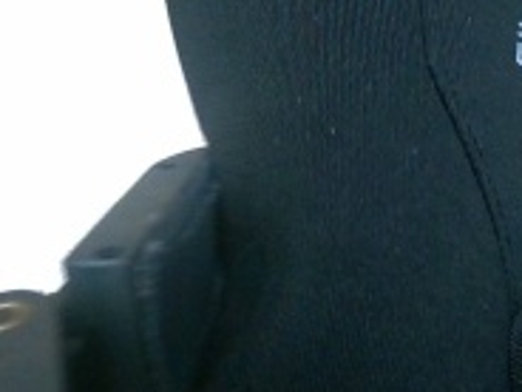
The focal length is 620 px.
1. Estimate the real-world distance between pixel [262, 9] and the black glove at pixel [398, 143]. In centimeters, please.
They're about 2.9 cm apart.
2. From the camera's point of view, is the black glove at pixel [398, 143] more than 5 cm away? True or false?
True
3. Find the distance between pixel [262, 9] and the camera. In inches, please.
Depth: 3.8 in.
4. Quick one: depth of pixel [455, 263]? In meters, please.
Its depth is about 0.090 m.
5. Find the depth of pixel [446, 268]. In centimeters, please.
9.0 cm from the camera.
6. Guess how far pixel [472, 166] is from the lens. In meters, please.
Roughly 0.091 m from the viewpoint.
